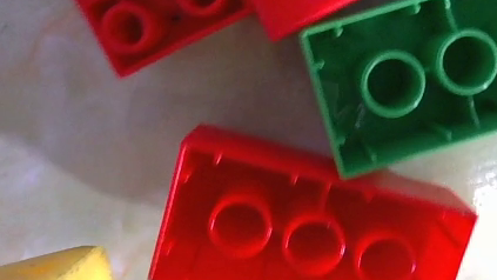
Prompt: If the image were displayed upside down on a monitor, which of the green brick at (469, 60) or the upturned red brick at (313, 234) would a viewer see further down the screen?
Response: The green brick

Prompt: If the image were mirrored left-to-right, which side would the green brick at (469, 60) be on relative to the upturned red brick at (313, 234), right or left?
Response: Left

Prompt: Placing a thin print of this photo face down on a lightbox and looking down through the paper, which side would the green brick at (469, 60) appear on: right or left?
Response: Left

